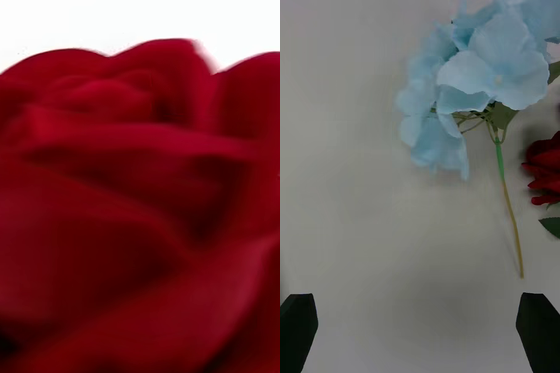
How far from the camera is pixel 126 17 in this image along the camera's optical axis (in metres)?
0.092

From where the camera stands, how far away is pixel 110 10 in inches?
3.64

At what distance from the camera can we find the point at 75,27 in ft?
0.312

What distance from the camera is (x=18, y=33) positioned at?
99 mm

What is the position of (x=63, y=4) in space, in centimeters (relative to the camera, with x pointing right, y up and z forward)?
(-2.3, 5.4, 9.5)

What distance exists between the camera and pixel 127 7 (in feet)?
0.300

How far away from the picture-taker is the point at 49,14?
96 mm

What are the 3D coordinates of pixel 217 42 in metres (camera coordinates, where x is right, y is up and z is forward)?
(0.021, 0.038, 0.086)

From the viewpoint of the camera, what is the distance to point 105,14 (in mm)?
93

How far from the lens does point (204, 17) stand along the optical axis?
8.8 cm

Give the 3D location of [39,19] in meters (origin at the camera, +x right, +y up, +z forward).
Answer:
(-0.031, 0.051, 0.097)

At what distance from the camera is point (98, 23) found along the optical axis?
0.307ft

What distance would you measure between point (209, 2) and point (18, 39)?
0.058 meters
